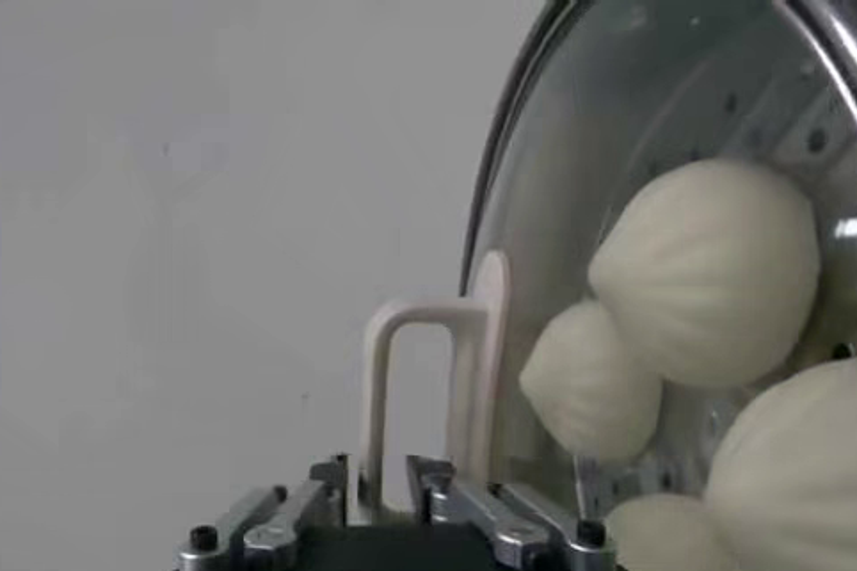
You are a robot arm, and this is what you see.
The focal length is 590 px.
How much is the width of the baozi at pixel (704, 267)?
6.5 centimetres.

